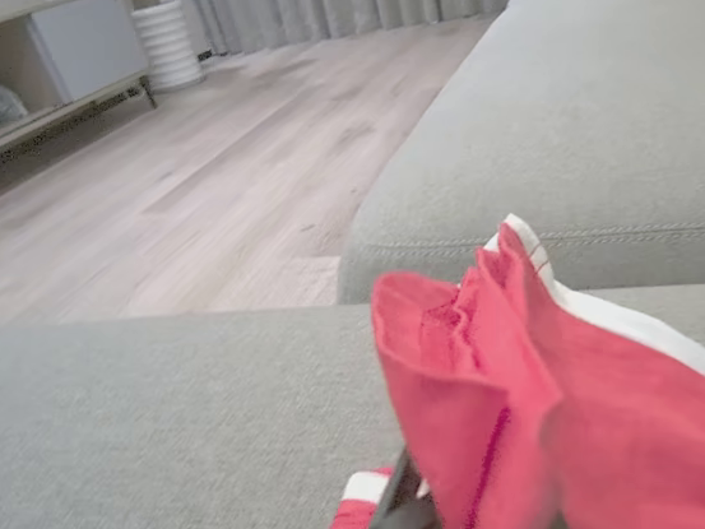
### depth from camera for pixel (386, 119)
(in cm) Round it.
The depth is 210 centimetres.

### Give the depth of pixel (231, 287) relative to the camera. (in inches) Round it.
52 inches, roughly.

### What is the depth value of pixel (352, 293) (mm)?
It's about 563 millimetres away.

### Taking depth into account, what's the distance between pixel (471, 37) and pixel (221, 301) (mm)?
Roughly 2112 millimetres.

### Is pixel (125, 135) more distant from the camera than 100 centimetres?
yep

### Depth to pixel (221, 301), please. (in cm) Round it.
Pixel (221, 301) sits about 128 centimetres away.

